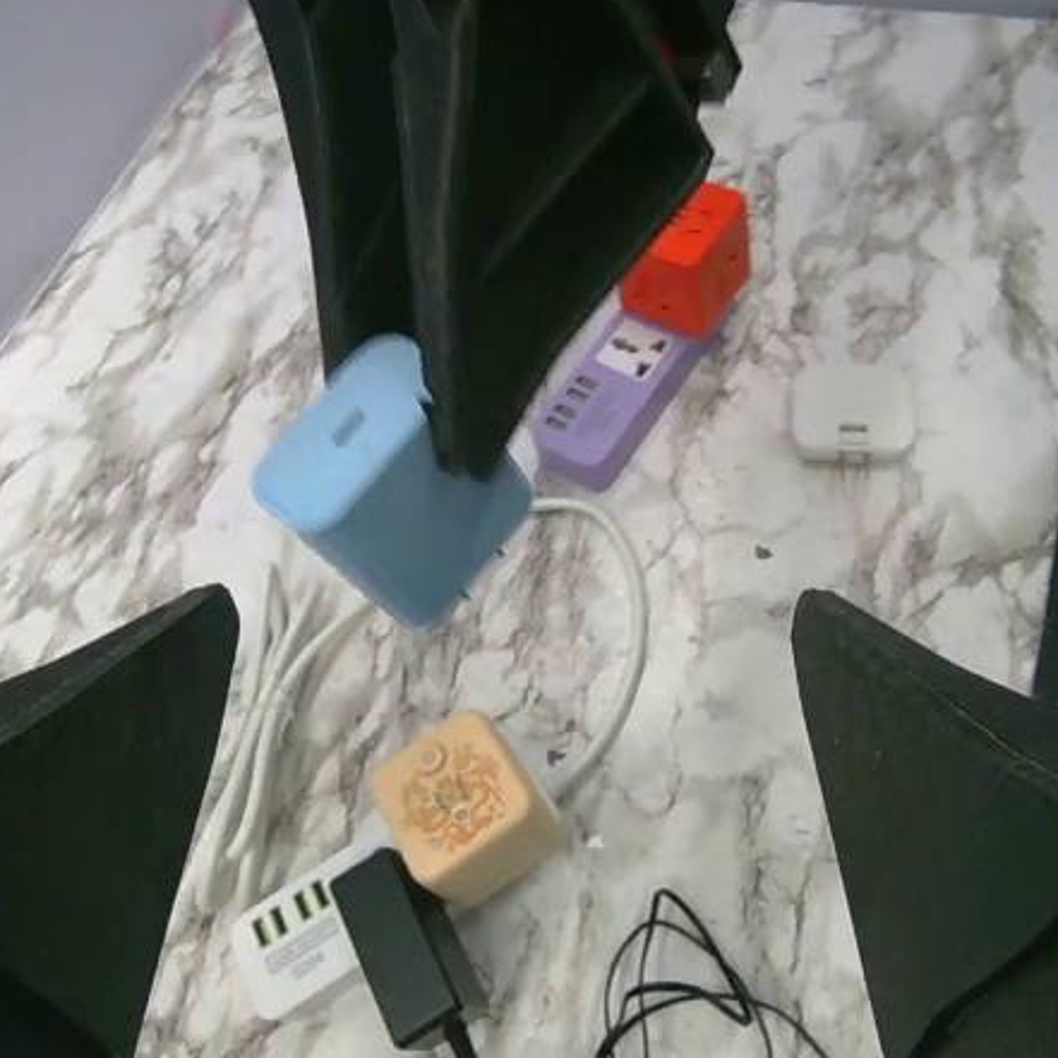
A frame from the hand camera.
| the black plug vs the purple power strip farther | the purple power strip |
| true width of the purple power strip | 5.2 cm |
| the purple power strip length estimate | 10.5 cm |
